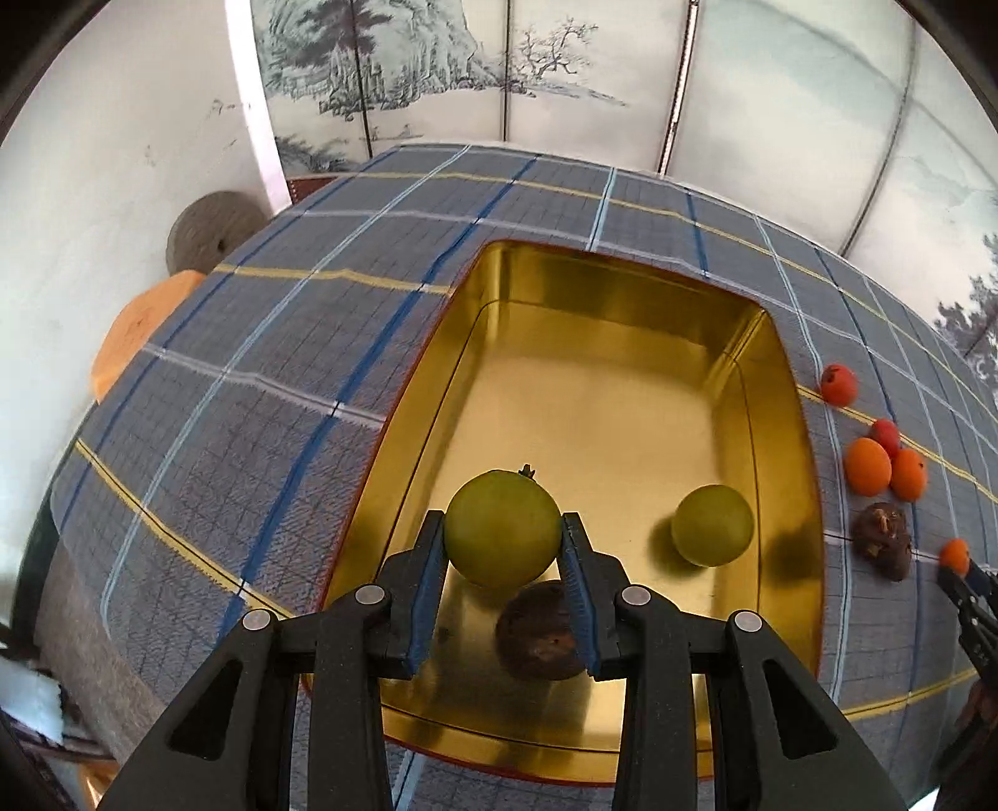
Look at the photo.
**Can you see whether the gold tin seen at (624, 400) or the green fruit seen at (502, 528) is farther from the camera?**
The gold tin.

